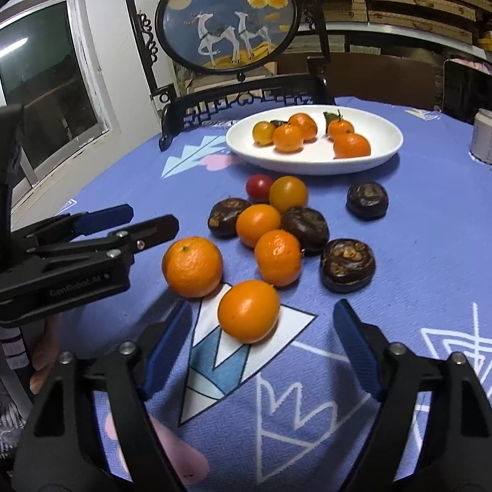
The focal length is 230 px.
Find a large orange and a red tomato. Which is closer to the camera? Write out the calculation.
Large orange: pixel (192, 267), depth ≈ 14.8 cm
Red tomato: pixel (257, 186), depth ≈ 22.5 cm
Depths: 14.8 < 22.5
Answer: large orange
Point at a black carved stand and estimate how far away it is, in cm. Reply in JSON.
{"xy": [239, 90], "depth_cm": 43.2}
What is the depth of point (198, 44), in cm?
34.9
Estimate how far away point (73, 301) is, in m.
0.078
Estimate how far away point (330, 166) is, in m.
0.217
